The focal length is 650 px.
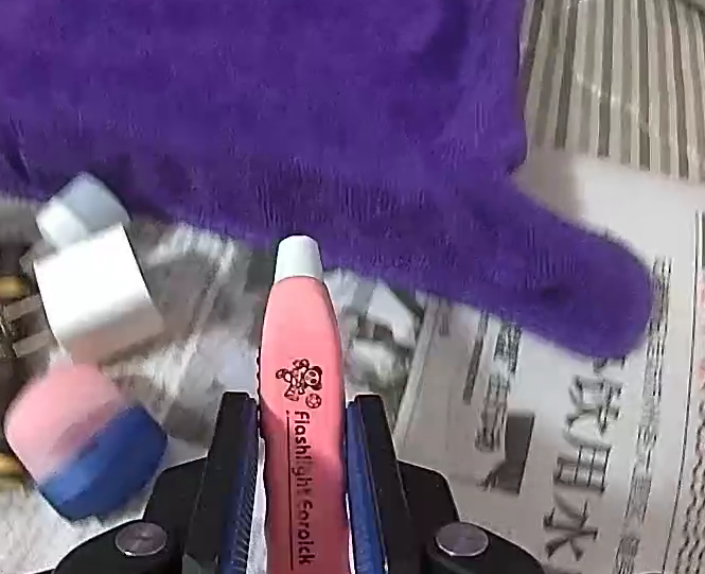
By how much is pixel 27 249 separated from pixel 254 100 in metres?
0.09

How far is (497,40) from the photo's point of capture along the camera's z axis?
18.9cm

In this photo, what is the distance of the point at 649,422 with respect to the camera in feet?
0.54

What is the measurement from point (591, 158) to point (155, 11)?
18.0 centimetres

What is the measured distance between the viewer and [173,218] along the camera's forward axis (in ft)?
0.63

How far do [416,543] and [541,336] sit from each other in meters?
0.11

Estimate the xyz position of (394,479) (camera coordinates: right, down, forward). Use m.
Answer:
(0.006, 0.028, 0.093)

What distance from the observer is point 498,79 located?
180 millimetres

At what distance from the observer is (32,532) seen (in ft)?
0.50

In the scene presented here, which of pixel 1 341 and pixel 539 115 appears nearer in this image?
pixel 1 341

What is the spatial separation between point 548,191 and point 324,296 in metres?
0.10

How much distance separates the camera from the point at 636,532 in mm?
151

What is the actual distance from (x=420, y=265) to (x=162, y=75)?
0.12 m

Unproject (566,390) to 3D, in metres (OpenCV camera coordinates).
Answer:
(0.059, 0.029, 0.171)

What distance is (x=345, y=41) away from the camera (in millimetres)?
231

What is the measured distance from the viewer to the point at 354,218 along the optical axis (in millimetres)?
171

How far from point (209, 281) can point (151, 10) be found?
0.13m

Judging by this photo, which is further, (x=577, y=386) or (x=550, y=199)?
(x=550, y=199)

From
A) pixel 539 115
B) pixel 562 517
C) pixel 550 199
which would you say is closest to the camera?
pixel 562 517

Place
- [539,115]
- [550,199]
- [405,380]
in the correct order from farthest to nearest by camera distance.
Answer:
[539,115] > [550,199] > [405,380]

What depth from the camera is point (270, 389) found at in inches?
4.63

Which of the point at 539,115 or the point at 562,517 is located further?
the point at 539,115

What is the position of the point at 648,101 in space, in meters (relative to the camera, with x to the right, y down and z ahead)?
(0.115, -0.069, 0.226)
